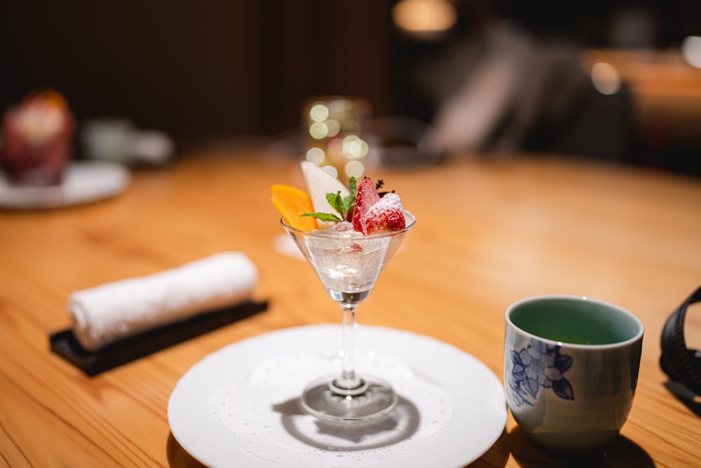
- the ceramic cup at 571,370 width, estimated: 0.073 m
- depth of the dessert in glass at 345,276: 0.570 m
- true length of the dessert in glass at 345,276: 0.144 m
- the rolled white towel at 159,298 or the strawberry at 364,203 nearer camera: The strawberry
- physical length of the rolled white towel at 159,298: 0.135 m
